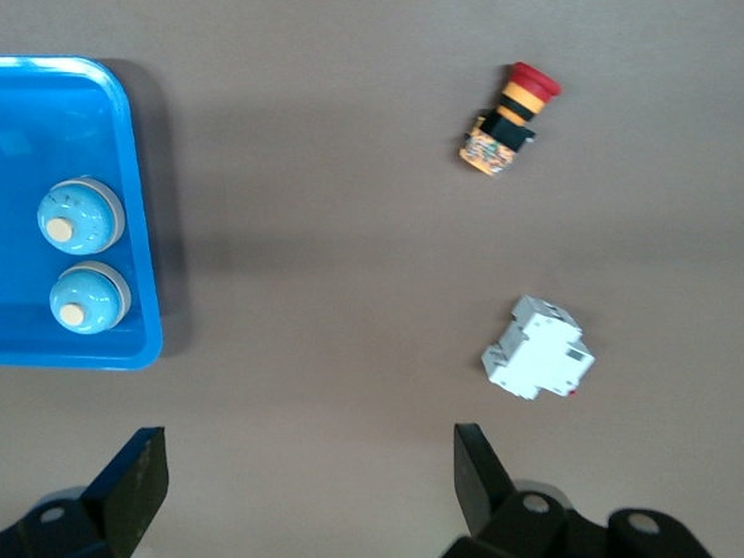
required vertical fingertip shift to the glossy blue plastic tray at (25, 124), wrist frame ... 13.9 centimetres up.
Euclidean distance to the white breaker from fingertips ... 29.7 centimetres.
gripper advance to level with the glossy blue plastic tray ... 24.9 centimetres.
